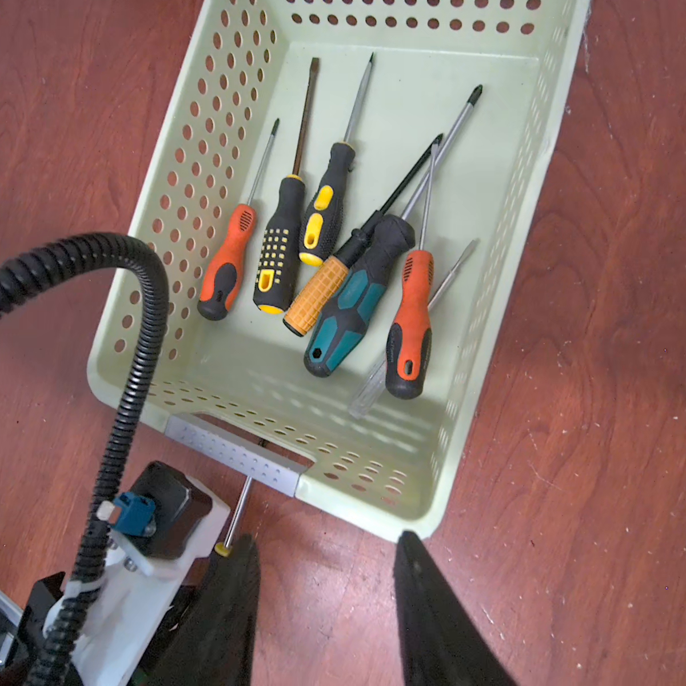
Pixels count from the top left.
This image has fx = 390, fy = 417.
How far is it from the fingertips to the pale green bin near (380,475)? (Unit: centimetres) Roughly is fine.
12 cm
How far does the arm still need to advance before the fingertips are even with the screwdriver near (277,270)? (Unit: centimetres) Roughly is fine.
20 cm
Compared with the jaws, is the screwdriver near (277,270) on the left or the right?
Left
